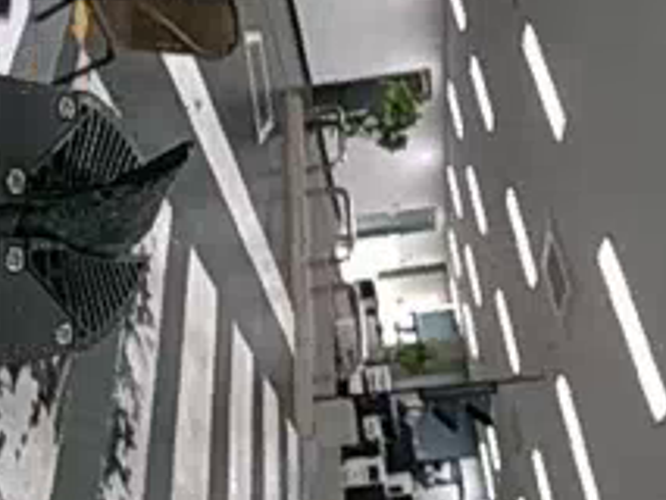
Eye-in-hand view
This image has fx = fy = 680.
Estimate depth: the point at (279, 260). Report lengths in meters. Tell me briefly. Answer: The point at (279, 260) appears at a camera distance of 7.184 m.
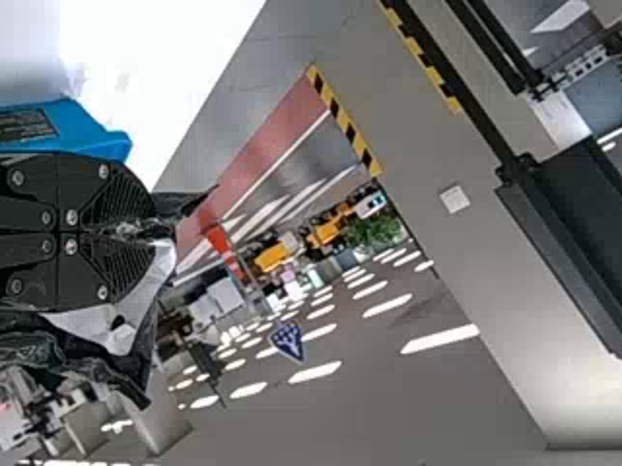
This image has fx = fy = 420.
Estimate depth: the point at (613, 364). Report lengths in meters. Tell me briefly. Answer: The point at (613, 364) appears at a camera distance of 2.139 m.
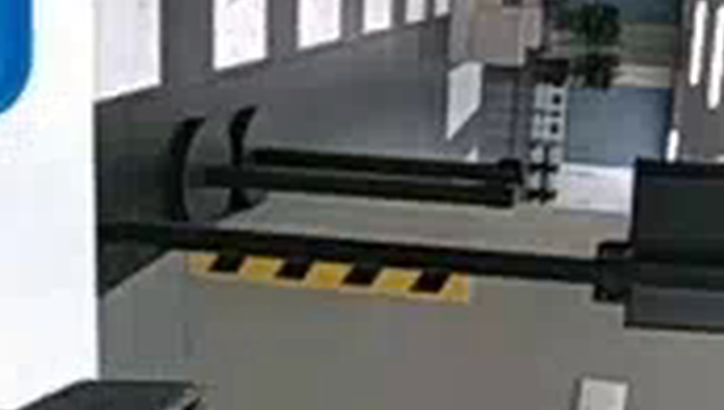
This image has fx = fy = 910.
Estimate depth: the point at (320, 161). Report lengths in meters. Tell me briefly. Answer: The point at (320, 161) appears at a camera distance of 2.697 m.
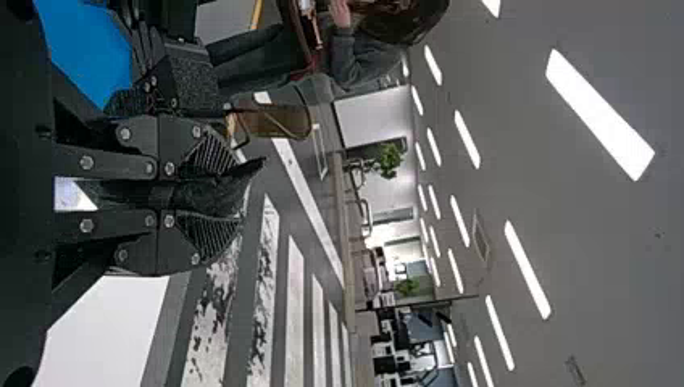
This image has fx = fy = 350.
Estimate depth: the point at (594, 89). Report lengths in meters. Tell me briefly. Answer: The point at (594, 89) appears at a camera distance of 2.570 m.
